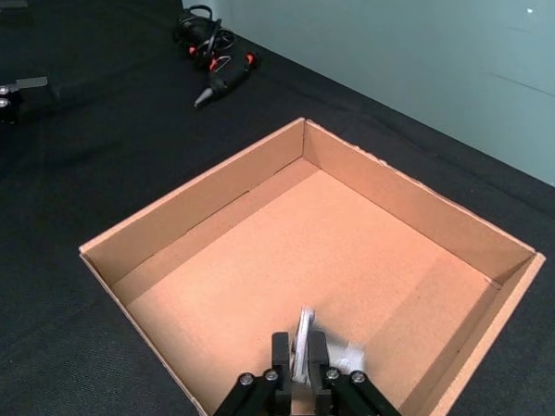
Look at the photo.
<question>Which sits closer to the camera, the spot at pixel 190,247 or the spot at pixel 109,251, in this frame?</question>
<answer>the spot at pixel 109,251</answer>
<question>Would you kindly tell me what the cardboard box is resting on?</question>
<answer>The cardboard box is resting on a black cloth-like surface.</answer>
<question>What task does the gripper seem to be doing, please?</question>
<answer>Picking or placing an object</answer>
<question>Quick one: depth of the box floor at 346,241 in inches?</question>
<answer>10.7 inches</answer>
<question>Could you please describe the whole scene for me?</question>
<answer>An open cardboard box sits on a black cloth, with a black gripper reaching into it near a white or silvery object. A black tool with orange-red accents, a pointed tip and a coiled cord lies behind the box. A pale blue-green surface fills the upper right, and part of another dark object shows at the left edge.</answer>
